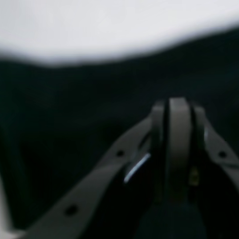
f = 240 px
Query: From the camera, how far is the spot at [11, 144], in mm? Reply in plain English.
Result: Its depth is about 212 millimetres.
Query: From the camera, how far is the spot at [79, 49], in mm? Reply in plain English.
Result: Its depth is about 204 millimetres.
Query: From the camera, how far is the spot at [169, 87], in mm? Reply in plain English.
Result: Its depth is about 172 millimetres.
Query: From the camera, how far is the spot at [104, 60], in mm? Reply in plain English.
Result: Its depth is about 196 millimetres.
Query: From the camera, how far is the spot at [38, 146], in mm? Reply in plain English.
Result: Its depth is about 201 millimetres.
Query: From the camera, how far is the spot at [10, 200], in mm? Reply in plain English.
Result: Its depth is about 206 millimetres.
